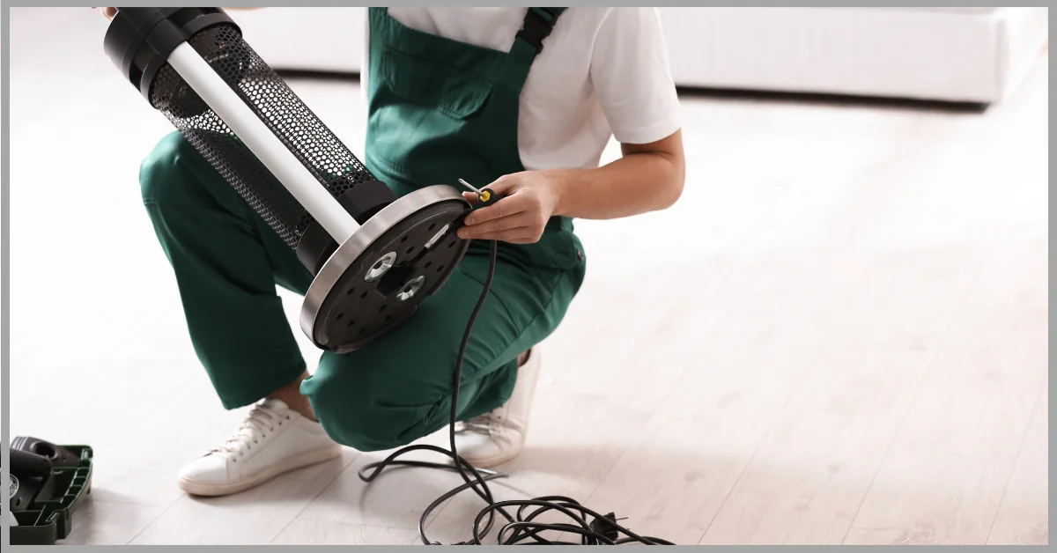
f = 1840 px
the white sneaker located at (259, 452) end-to-end length: 0.27 meters
length (the black plastic end cap): 0.19 meters
the round metal base plate longest visible dimension: 0.32 meters
the white sneaker located at (259, 452) width estimate: 0.12 meters
greater camera distance (the round metal base plate, the white sneaker located at (259, 452)): the white sneaker
